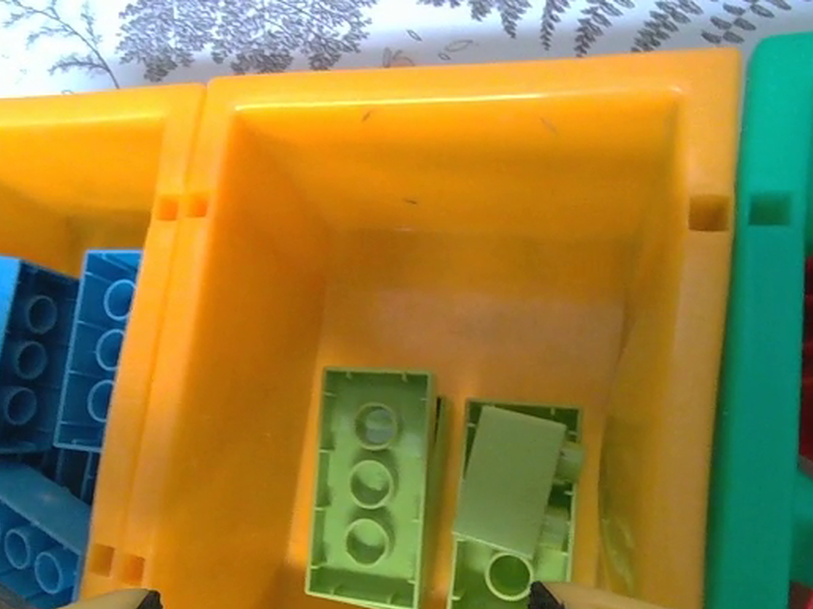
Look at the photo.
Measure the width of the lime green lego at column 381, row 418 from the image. It's about 0.03 m across.
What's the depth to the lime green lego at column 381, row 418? 0.17 m.
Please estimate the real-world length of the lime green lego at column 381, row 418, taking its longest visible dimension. I make the lime green lego at column 381, row 418 about 0.06 m.
